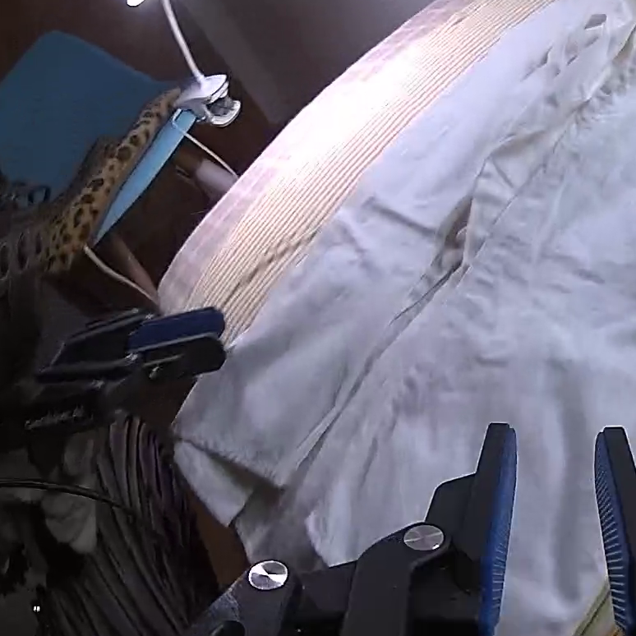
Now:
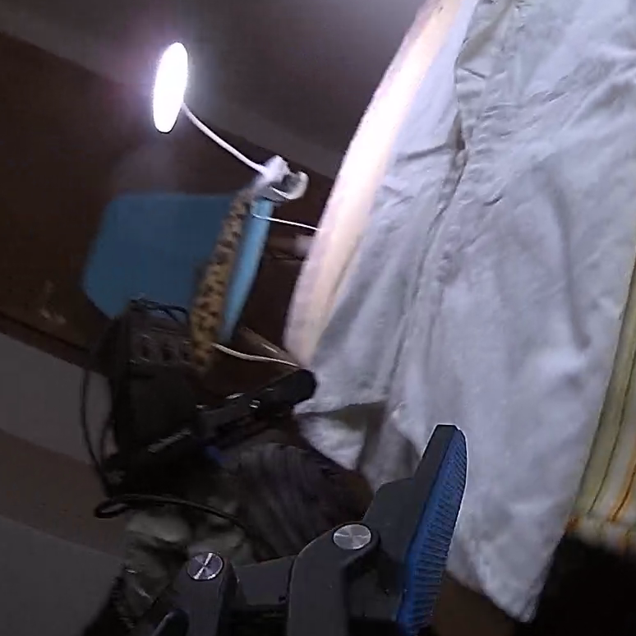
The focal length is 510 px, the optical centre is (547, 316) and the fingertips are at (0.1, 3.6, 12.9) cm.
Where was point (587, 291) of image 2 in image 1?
[588, 550]
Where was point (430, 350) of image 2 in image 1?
[367, 479]
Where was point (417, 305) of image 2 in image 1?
[355, 408]
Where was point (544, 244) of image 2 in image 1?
[544, 460]
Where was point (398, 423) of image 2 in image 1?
[312, 533]
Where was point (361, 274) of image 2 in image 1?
[289, 318]
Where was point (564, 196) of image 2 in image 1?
[582, 426]
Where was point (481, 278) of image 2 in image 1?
[452, 445]
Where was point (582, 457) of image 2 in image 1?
out of view
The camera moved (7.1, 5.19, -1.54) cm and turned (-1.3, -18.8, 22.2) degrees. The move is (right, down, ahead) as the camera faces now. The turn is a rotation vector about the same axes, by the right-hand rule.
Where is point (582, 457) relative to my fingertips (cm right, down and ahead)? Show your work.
In image 1: out of view, so can't triangulate
Estimated depth ~ 11.8 cm
Right of the camera = (x - centre x) * depth / focal length = (582 - 547) * 11.8 / 510 = 0.8 cm
Down from the camera = (y - centre y) * depth / focal length = (457 - 316) * 11.8 / 510 = 3.3 cm
Offset = (right, down, depth) - fingertips = (0.8, 3.3, 11.8) - (0.1, 3.6, 12.9) = (0.7, -0.3, -1.1) cm
Would closing now pinch that exact spot? yes
